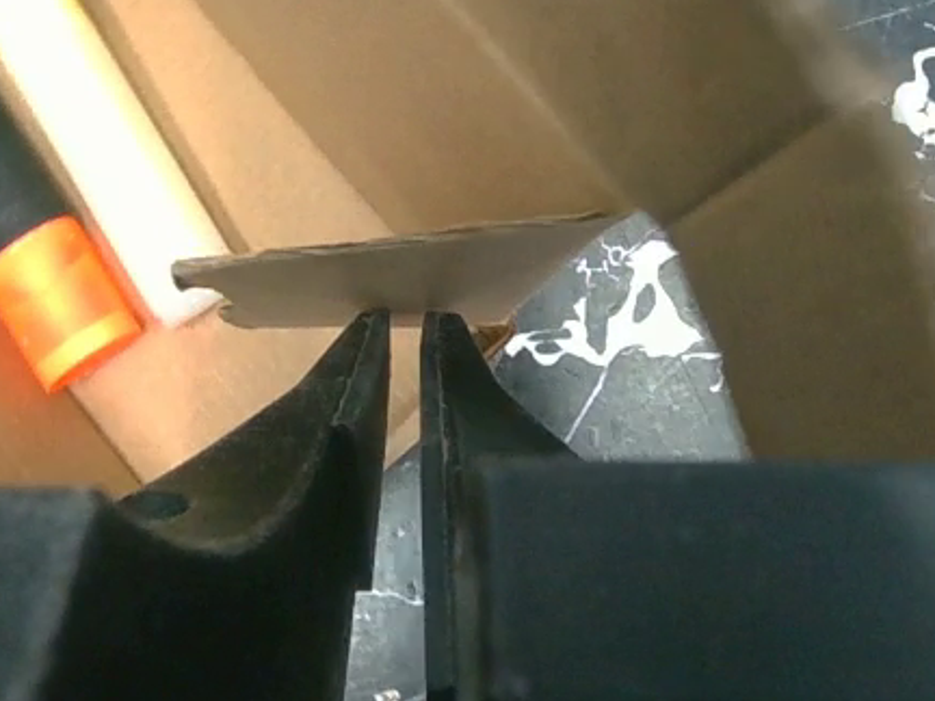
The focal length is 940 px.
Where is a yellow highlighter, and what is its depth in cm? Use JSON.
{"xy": [152, 217], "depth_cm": 21.9}
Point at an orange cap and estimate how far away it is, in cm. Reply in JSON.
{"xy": [48, 286], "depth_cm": 22.0}
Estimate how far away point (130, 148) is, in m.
0.22
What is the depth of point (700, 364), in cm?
22.3
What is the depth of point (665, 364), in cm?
22.3
